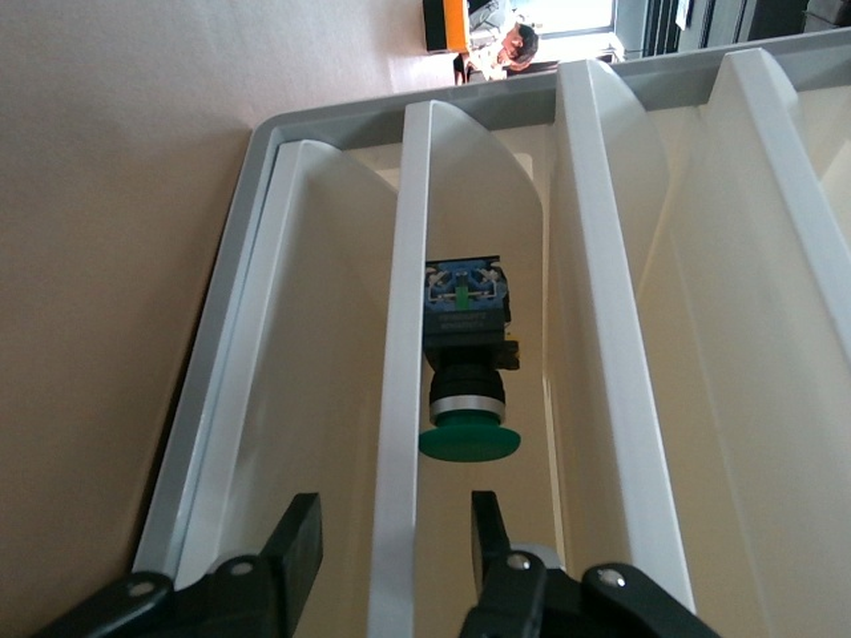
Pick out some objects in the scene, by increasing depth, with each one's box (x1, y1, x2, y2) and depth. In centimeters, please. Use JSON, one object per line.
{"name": "green push button switch", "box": [419, 409, 521, 463], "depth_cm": 18.2}
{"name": "white divided bin", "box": [164, 49, 851, 638], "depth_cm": 27.1}

